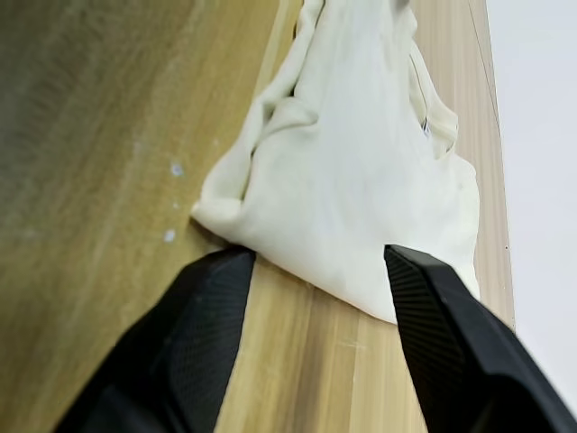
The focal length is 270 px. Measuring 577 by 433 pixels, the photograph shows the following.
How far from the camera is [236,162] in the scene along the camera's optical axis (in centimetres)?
9.5

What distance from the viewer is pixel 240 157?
0.316 ft

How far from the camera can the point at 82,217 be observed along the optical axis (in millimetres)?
74

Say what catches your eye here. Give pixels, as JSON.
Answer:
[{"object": "shirt", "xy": [361, 180]}]

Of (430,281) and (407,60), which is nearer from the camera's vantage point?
(430,281)

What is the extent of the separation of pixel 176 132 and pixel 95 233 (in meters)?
0.038

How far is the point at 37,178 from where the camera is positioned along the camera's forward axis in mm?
71

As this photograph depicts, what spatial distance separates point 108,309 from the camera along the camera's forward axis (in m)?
0.075

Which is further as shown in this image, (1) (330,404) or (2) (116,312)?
(1) (330,404)

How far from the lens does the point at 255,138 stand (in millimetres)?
101

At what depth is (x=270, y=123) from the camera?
4.15 inches

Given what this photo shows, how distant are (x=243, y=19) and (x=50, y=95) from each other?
80mm

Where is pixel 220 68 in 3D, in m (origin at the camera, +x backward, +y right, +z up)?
(-0.101, -0.026, 0.061)

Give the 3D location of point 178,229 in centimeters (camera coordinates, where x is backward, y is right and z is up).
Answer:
(-8.5, -3.5, 0.1)

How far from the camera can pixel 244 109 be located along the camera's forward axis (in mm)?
108

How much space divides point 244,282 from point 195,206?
3.0cm

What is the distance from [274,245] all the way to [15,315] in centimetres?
7.1

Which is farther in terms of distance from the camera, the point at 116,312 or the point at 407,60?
the point at 407,60
